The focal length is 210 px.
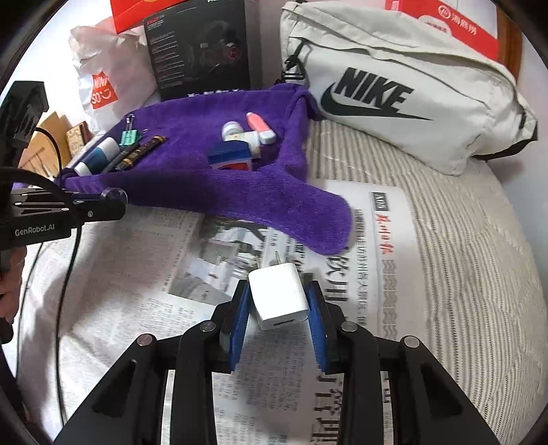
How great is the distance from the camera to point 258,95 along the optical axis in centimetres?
26.0

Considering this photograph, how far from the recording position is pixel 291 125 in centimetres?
19.7

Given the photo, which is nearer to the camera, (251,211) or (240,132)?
(251,211)

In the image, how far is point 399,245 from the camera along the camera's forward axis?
0.453 feet

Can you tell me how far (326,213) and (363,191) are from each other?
6.6 cm

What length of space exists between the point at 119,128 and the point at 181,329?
0.37m

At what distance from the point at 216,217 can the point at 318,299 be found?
10.7cm

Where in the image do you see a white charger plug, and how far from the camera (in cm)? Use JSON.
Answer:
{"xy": [279, 304], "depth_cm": 10.2}

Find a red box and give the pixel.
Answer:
(455,24)

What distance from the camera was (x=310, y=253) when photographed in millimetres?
143

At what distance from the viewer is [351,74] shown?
0.609ft

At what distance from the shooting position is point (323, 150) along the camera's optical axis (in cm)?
22.0

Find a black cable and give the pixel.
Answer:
[66,274]

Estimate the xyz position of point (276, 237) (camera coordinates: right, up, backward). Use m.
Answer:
(-0.001, -0.003, -0.152)

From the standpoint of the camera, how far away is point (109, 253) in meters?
0.15

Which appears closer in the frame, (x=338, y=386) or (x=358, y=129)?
(x=338, y=386)

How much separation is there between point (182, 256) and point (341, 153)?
19.3cm

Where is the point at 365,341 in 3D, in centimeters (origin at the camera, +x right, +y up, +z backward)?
(3.3, -4.1, -6.8)

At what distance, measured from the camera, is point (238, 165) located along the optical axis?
165 mm

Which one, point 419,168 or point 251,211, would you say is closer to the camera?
point 251,211
